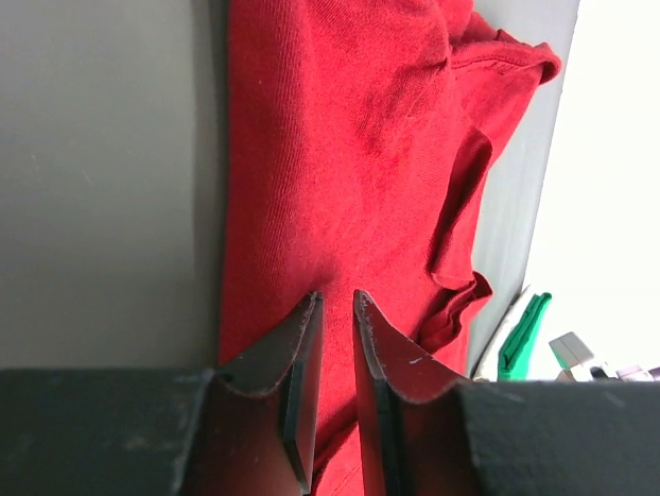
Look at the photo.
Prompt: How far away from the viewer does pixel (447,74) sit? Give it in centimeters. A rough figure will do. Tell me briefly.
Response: Pixel (447,74) is at a depth of 17 centimeters.

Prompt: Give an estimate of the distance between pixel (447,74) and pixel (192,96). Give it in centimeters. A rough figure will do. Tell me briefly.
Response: Pixel (447,74) and pixel (192,96) sit about 12 centimeters from each other.

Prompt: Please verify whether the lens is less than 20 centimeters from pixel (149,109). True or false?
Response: true

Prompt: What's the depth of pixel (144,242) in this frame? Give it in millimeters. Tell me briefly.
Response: The depth of pixel (144,242) is 89 millimeters.

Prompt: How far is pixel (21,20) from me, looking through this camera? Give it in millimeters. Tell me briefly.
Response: From where the picture was taken, pixel (21,20) is about 63 millimeters away.

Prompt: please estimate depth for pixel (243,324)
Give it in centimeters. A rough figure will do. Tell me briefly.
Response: Seen from the camera, pixel (243,324) lies at a depth of 12 centimeters.

